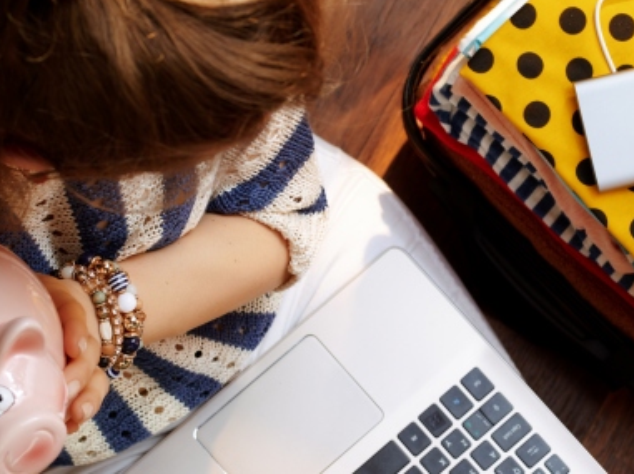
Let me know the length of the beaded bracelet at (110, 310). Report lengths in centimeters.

6.9 centimeters.

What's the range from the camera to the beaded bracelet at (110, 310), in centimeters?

75.7 centimeters.

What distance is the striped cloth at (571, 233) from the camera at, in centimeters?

95.5 centimeters.

